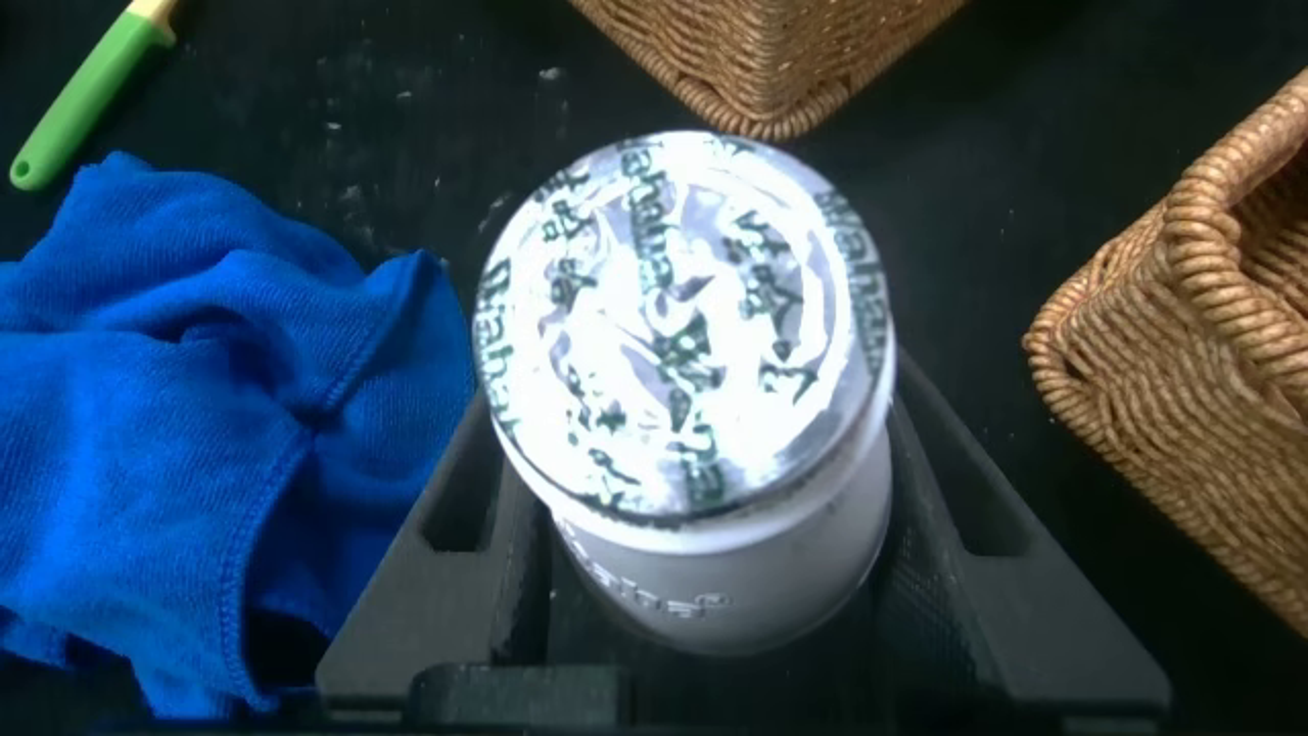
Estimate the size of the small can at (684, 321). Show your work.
Physical size ≈ 6.6 cm
Opposite edges: (684, 133), (684, 649)
Apparent size = 649 - 133 = 516 px
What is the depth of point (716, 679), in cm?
17.0
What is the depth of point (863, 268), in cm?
6.5
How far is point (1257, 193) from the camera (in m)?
0.19
